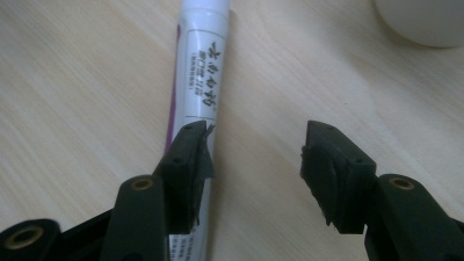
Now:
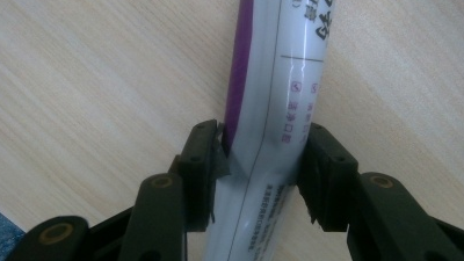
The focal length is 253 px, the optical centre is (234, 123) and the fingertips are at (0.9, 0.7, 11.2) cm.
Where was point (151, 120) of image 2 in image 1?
[116, 170]
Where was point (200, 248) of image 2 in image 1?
out of view
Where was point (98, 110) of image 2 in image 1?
[79, 164]
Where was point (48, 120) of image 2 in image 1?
[41, 172]
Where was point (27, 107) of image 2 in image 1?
[28, 163]
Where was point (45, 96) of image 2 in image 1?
[43, 155]
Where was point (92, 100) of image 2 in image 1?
[76, 156]
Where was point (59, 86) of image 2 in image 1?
[55, 148]
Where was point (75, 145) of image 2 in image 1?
[58, 193]
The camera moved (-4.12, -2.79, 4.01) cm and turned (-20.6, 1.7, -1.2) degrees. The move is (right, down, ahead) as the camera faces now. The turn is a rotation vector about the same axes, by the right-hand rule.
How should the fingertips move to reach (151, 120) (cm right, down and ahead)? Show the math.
Same point in image 1: (116, 170)
Lens distortion: small
Without the rotation = (116, 170) rotated by (20.6, -1.7, 1.2) degrees = (107, 75)
Parallax in y = 75 - 120 = -45 px
Pixels from centre = 75 - 123 = -48 px
Depth = (focal length × move down - pixels from centre × move ahead) / parallax = (253 × (-2.79) - (-48) × 4.01) / (-45) = (-705.87 - (-192.48)) / (-45) = -513.39 / (-45) = 11.4 cm
Right of the camera = (x - centre x) × depth / focal length = (151 - 234) × 11.4 / 253 = -3.7 cm
Down from the camera = (y - centre y) × depth / focal length = (120 - 123) × 11.4 / 253 = -0.1 cm
From the fingertips = (right, down, depth) - fingertips = (-3.7, -0.1, 11.4) - (0.9, 0.7, 11.2) = (-4.6, -0.8, 0.2) cm
Would the fingertips close on that exact spot? maybe
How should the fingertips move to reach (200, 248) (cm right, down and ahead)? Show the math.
Same point in image 1: out of view, so can't triangulate
Depth by eye ≈ 13.4 cm
Right of the camera = (x - centre x) × depth / focal length = (200 - 234) × 13.4 / 253 = -1.8 cm
Down from the camera = (y - centre y) × depth / focal length = (248 - 123) × 13.4 / 253 = 6.6 cm
From the fingertips = (right, down, depth) - fingertips = (-1.8, 6.6, 13.4) - (0.9, 0.7, 11.2) = (-2.7, 5.9, 2.2) cm
Would the fingertips close on that exact spot? no
